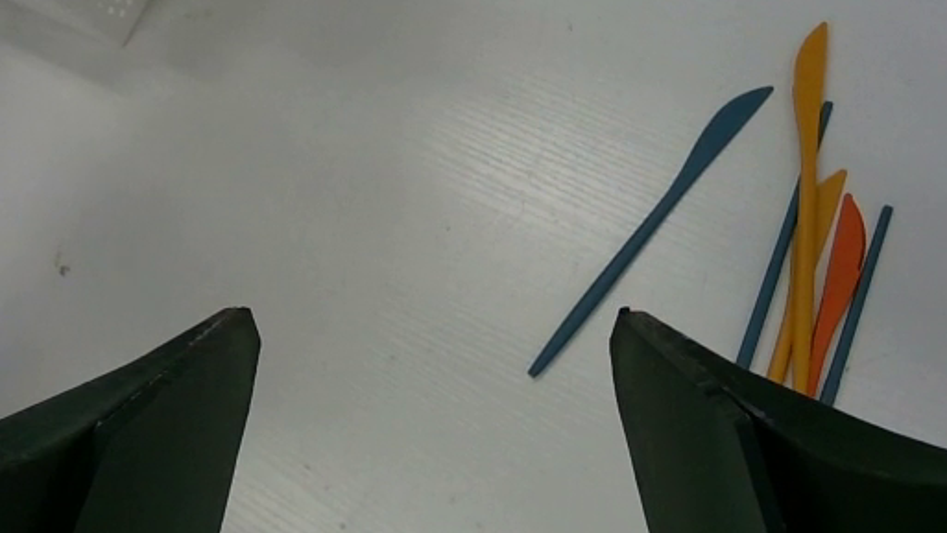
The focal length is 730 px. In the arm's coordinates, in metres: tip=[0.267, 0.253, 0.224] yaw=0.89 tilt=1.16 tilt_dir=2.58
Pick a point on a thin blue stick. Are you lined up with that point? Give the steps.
Thin blue stick: at (831, 384)
Spot straight below the gripper: (565, 391)
Gap right in the image ≈ 0.117 m
Gap up in the image ≈ 0.000 m
Image right, in the arm's axes = (cos(yaw), sin(yaw)) = (cos(0.89), sin(0.89)) = (0.629, 0.777)
Image up, in the arm's axes = (-sin(yaw), cos(yaw)) = (-0.777, 0.629)
Move = gap right · image right + gap up · image up = 0.117 · (0.629, 0.777) + 0.000 · (-0.777, 0.629) = (0.074, 0.091) m
Goal = tip + move = (0.267, 0.253) + (0.074, 0.091) = (0.341, 0.344) m
Length of the move = √(0.074² + 0.091²) = 0.117 m
Lined up (within 0.02 m)? 0.117 ≥ 0.02, so no
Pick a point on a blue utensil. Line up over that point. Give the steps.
Blue utensil: at (737, 115)
Spot straight below the gripper: (565, 391)
Gap right in the image ≈ 0.094 m
Gap up in the image ≈ 0.133 m
Image right, in the arm's axes = (cos(yaw), sin(yaw)) = (cos(0.89), sin(0.89)) = (0.629, 0.777)
Image up, in the arm's axes = (-sin(yaw), cos(yaw)) = (-0.777, 0.629)
Move = gap right · image right + gap up · image up = 0.094 · (0.629, 0.777) + 0.133 · (-0.777, 0.629) = (-0.044, 0.157) m
Goal = tip + move = (0.267, 0.253) + (-0.044, 0.157) = (0.223, 0.410) m
Length of the move = √((-0.044)² + 0.157²) = 0.163 m
Lined up to begin with (within 0.02 m)? 0.163 ≥ 0.02, so no
